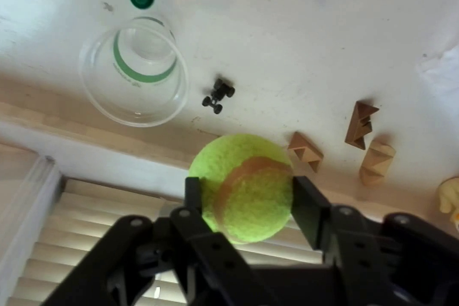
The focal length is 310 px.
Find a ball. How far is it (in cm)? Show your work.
Position in the image: (241, 165)
Edges: (228, 135), (263, 239)
Size in the image = √((263 − 228)² + (239 − 135)²) = 110 px
Physical size ≈ 5.8 cm
Distance from the camera = focal length × physical size ÷ size in the image = 310 × 5.8 ÷ 110 = 16.3 cm
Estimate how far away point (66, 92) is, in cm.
40.0
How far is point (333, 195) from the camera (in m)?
0.490
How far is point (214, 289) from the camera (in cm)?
8.2
